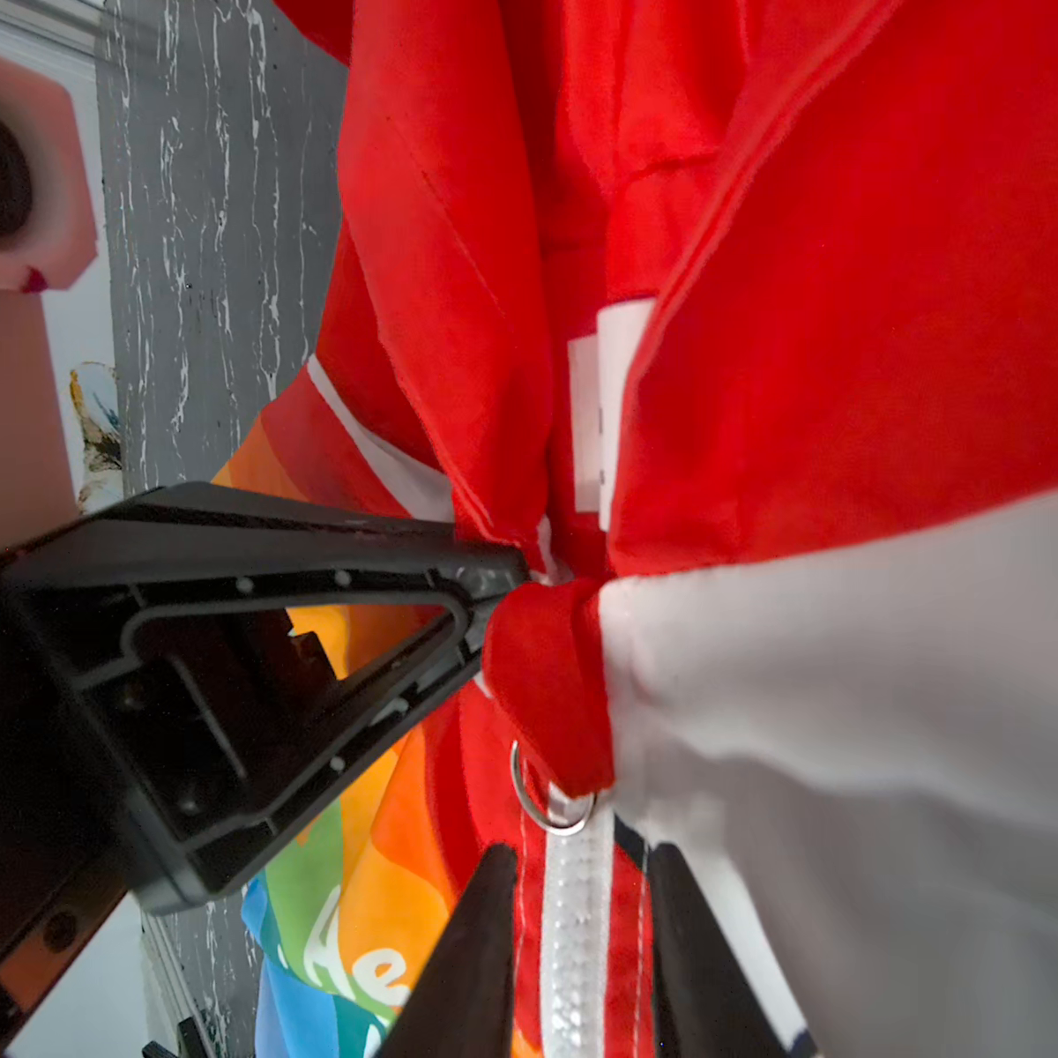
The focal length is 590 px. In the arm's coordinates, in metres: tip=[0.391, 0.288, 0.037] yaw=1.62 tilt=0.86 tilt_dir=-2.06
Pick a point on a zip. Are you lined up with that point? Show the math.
Zip: pixel (573, 935)
Where the gripper would land if lowered straight down: (593, 870)
Error right in the image ≈ -0.004 m
Error up in the image ≈ -0.011 m
Image right, in the arm's axes = (cos(yaw), sin(yaw)) = (cos(1.62), sin(1.62)) = (-0.049, 0.999)
Image up, in the arm's axes = (-sin(yaw), cos(yaw)) = (-0.999, -0.049)
Move = error right × image right + error up × image up = -0.004 × (-0.049, 0.999) + (-0.011) × (-0.999, -0.049) = (0.011, -0.003) m
New position = tip + move = (0.391, 0.288) + (0.011, -0.003) = (0.402, 0.285) m
Length of the move = √(0.011² + (-0.003)²) = 0.011 m
Lined up (within 0.02 m)? 0.011 < 0.02, so yes
